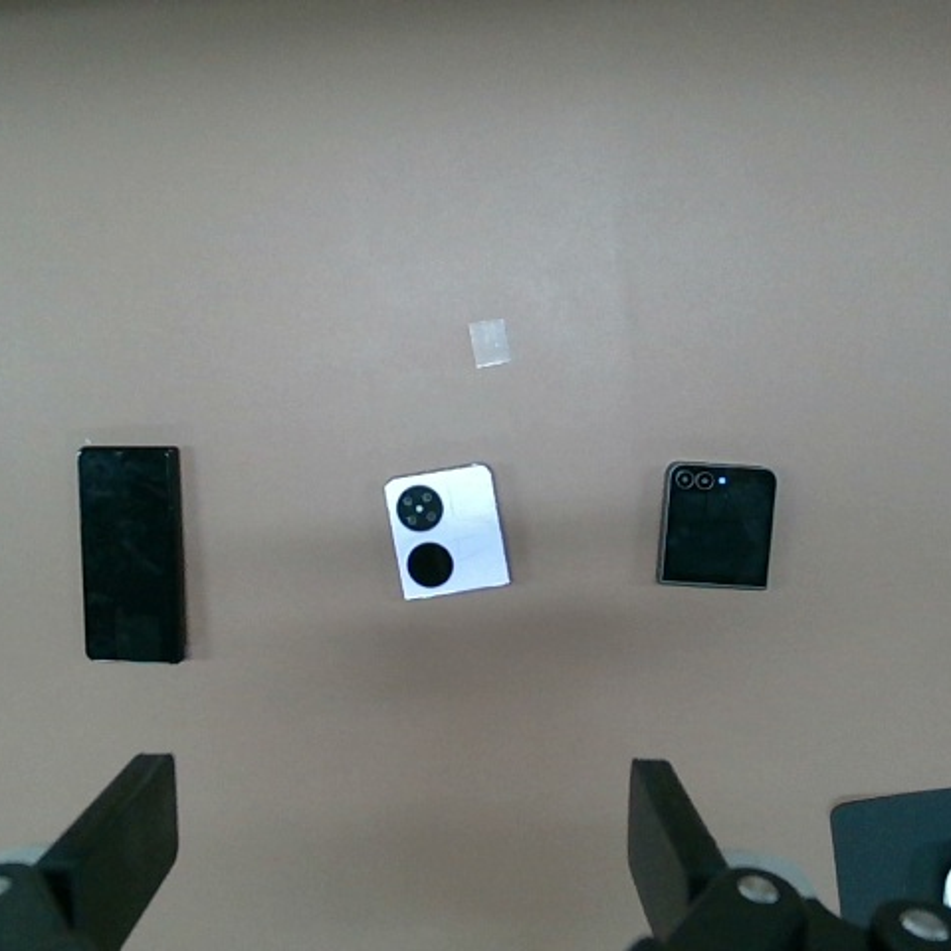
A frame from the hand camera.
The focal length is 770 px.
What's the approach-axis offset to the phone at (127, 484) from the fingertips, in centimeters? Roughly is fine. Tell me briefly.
Around 38 cm to go.
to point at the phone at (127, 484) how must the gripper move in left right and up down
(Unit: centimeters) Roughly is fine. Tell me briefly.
The offset is 22 cm left and 3 cm up.
